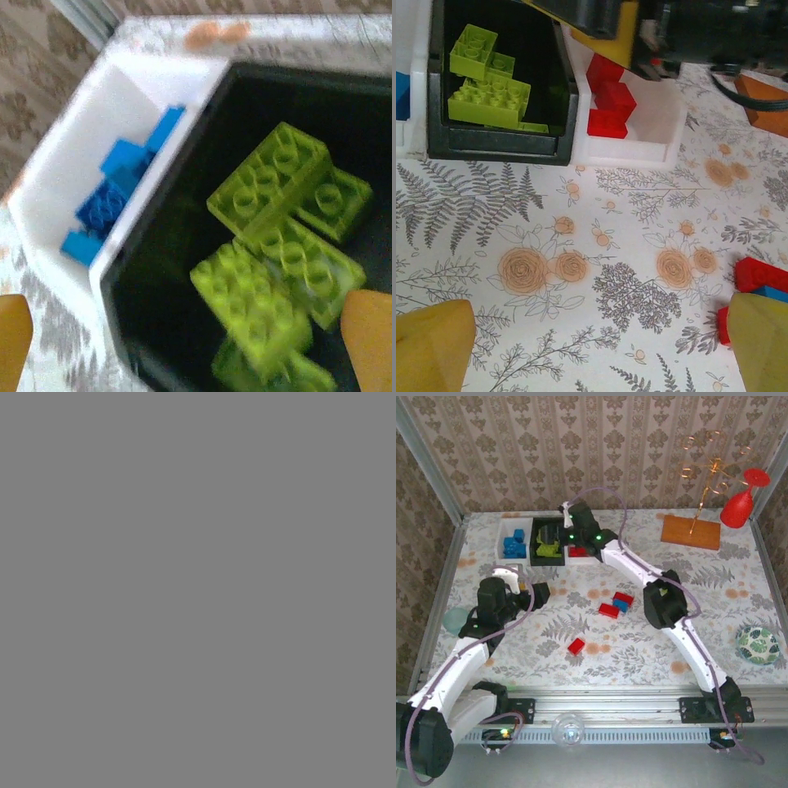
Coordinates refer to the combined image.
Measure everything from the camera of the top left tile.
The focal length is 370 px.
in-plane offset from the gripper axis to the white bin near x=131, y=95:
left by 4.1 cm, up by 0.2 cm
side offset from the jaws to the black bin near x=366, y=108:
right by 8.1 cm
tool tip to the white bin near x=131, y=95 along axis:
22.6 cm
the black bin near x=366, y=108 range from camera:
16.0 cm
